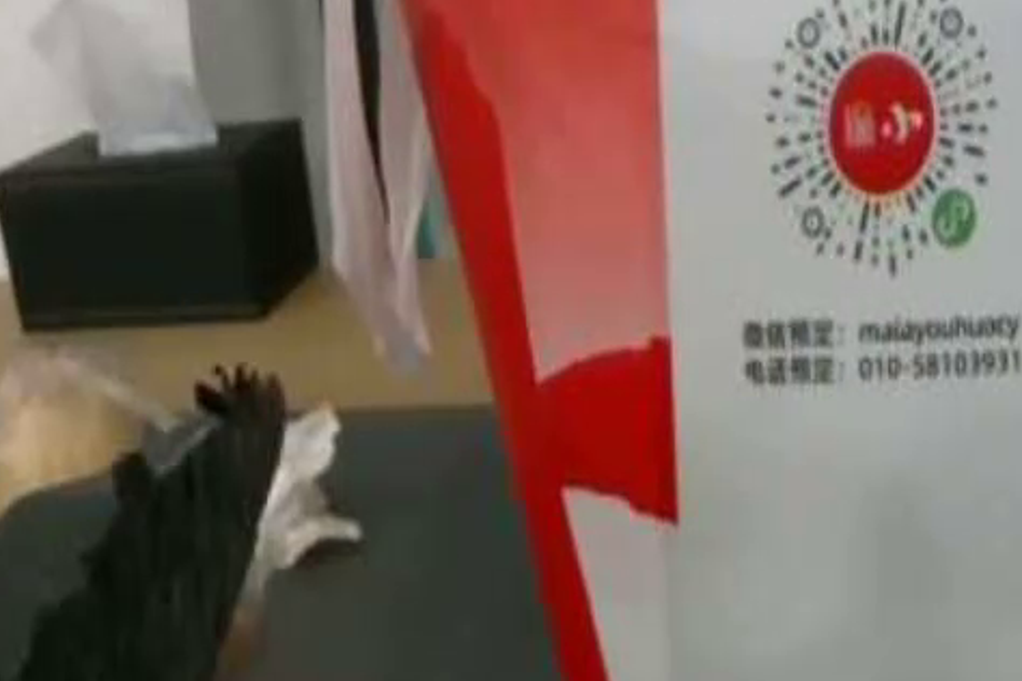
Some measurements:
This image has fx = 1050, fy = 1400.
Ignore everything else; how wide is the round red logo at pixel <885, 115>?
=> 0.8 inches.
Find the depth of the white-and-red takeout bag at pixel <943, 50>.
=> 8.3 inches.
i need the depth for the round red logo at pixel <885, 115>
=> 8.4 inches.
